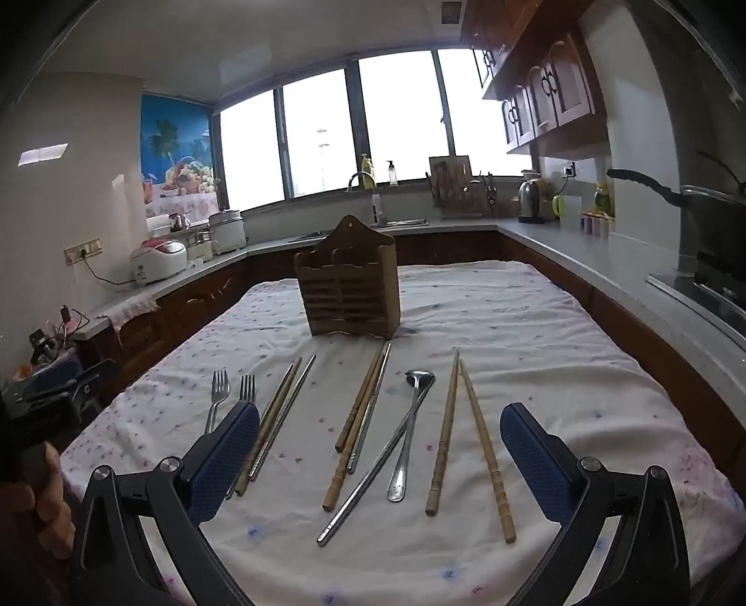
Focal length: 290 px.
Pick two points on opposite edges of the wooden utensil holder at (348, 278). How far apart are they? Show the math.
True size ≈ 18.9 cm
Edges: (342, 219), (350, 334)
Size in pixels = √((350 − 342)² + (334 − 219)²) = 115 px
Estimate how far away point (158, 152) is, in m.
1.34
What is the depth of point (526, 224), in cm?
124.0
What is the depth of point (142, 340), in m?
0.85
